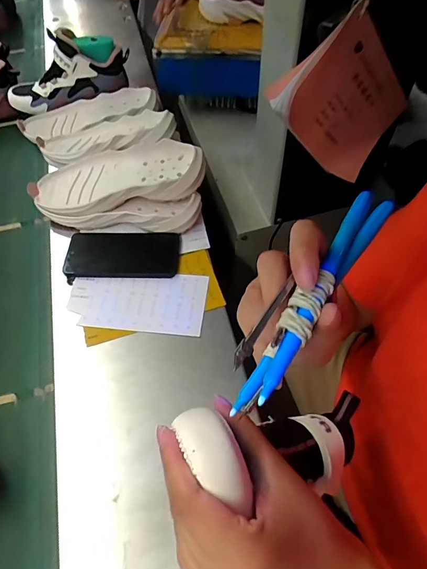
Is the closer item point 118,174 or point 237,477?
point 237,477

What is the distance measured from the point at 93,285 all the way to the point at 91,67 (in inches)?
16.48

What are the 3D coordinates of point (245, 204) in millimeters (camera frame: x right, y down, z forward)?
(58, -147, 700)

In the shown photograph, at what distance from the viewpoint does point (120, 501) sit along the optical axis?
0.39m

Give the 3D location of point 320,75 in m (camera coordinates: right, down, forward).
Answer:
(0.115, -0.225, 0.416)

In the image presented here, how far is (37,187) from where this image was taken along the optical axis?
1.927 ft

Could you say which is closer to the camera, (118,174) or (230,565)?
(230,565)

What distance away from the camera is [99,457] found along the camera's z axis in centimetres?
41.7

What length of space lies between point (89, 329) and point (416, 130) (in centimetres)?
77.3

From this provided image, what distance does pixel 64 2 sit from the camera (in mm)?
1845

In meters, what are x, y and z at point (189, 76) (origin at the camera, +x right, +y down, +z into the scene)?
(-0.049, -0.425, 0.785)

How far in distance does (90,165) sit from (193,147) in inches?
6.68

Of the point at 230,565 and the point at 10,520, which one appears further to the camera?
the point at 10,520

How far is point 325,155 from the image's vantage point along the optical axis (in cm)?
49.2

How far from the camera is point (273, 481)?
213 millimetres

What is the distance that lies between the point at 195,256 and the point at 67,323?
20.4 centimetres

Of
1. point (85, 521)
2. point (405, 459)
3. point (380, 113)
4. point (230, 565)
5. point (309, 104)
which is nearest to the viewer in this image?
point (230, 565)

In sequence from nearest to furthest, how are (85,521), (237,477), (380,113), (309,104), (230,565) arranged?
(230,565)
(237,477)
(85,521)
(309,104)
(380,113)

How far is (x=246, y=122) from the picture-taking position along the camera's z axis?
0.81 meters

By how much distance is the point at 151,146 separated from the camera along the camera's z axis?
22.27 inches

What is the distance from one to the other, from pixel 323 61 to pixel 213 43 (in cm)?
35.8

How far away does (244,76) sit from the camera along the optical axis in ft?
2.49

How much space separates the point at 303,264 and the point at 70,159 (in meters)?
0.52
